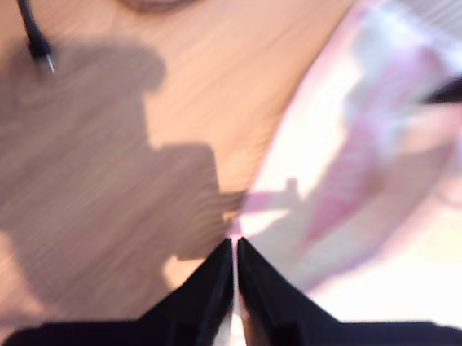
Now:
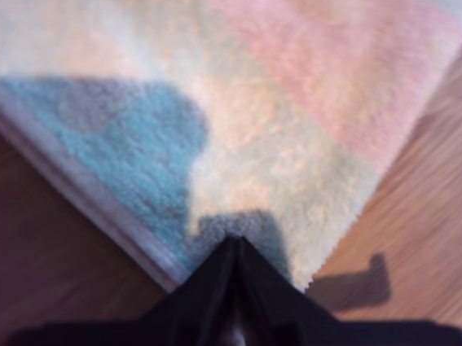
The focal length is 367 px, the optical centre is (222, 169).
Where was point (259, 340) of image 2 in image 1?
on the gripper
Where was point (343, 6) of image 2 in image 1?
out of view
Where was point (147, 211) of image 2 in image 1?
out of view
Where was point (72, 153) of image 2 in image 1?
out of view
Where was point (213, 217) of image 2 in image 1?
out of view
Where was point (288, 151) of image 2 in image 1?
out of view
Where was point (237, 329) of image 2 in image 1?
moved
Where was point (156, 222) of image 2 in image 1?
out of view
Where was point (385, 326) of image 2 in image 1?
on the gripper
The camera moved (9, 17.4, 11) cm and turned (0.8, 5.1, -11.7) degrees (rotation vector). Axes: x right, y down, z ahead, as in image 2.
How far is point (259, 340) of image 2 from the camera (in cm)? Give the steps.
In image 1: it moves with the camera, so can't triangulate
Depth ≈ 8.8 cm
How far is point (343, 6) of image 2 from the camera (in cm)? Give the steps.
In image 1: out of view, so can't triangulate
Depth ≈ 13.6 cm
